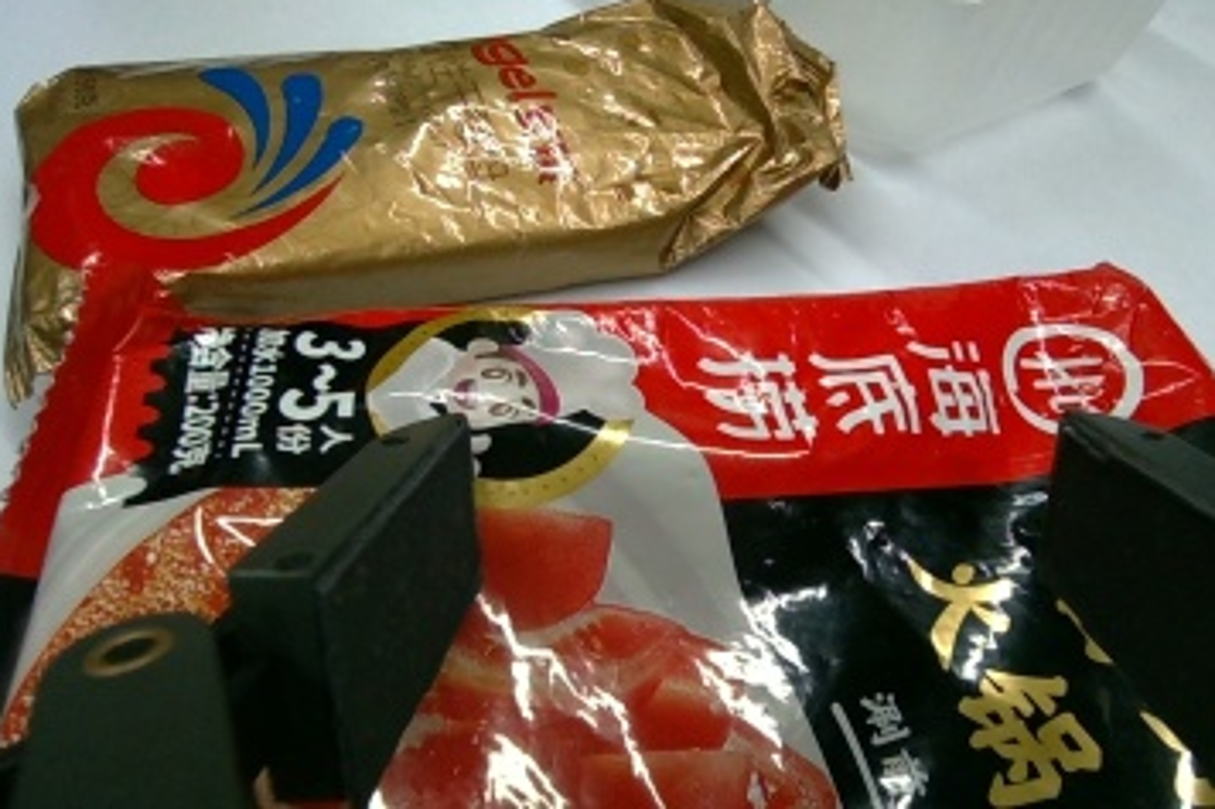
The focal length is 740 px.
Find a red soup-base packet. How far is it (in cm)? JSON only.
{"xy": [796, 503], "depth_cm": 11.8}
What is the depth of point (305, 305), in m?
0.142
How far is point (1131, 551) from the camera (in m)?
0.078
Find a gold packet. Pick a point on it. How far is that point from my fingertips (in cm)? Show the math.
Where the fingertips would meet: at (756, 442), depth ≈ 11.2 cm
Gold packet: at (401, 145), depth ≈ 15.3 cm
Ahead = object depth - fingertip depth = 15.3 - 11.2 = 4.1 cm
Right of the fingertips ≈ -7.0 cm
Down from the fingertips ≈ -5.9 cm
Distance = √(ahead² + right² + down²) = √(4.1² + (-7.0)² + (-5.9)²) = 10.0 cm
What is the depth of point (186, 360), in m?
0.105
